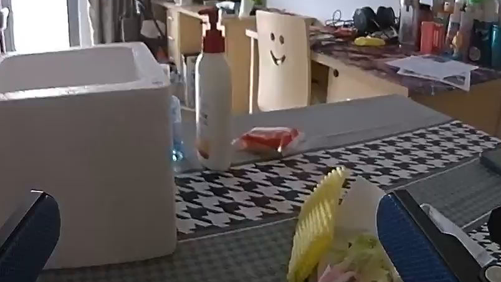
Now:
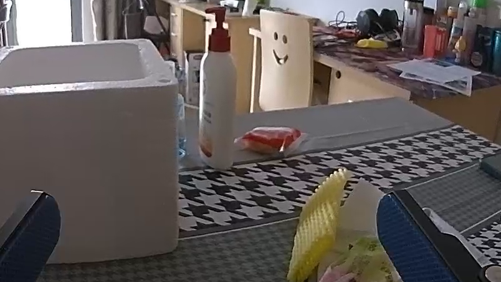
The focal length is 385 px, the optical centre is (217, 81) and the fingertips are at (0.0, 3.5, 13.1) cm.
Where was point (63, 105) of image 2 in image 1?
[58, 109]
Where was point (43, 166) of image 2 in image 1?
[41, 171]
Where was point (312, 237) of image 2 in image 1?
[310, 236]
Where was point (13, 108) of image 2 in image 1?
[8, 114]
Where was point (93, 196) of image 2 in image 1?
[90, 199]
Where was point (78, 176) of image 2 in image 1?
[75, 179]
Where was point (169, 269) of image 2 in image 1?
[168, 271]
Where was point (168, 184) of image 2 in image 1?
[164, 187]
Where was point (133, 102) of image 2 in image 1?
[127, 104]
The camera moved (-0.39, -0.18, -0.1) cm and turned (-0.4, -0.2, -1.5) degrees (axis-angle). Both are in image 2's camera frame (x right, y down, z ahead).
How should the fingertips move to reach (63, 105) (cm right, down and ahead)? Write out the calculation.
Match in image 1: (58, 109)
Lens distortion: too large to triangulate
Estimated depth ≈ 25.1 cm
Right of the camera ≈ -10.6 cm
Down from the camera ≈ 1.6 cm
From the fingertips = (right, down, depth) - fingertips = (-10.6, 1.6, 25.1) - (0.0, 3.5, 13.1) = (-10.6, -1.9, 12.0) cm
Between the fingers? no
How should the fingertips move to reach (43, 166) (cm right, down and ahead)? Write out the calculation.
Match in image 1: (41, 171)
Lens distortion: too large to triangulate
Estimated depth ≈ 25.9 cm
Right of the camera ≈ -12.8 cm
Down from the camera ≈ 6.3 cm
From the fingertips = (right, down, depth) - fingertips = (-12.8, 6.3, 25.9) - (0.0, 3.5, 13.1) = (-12.8, 2.8, 12.8) cm
Between the fingers? no
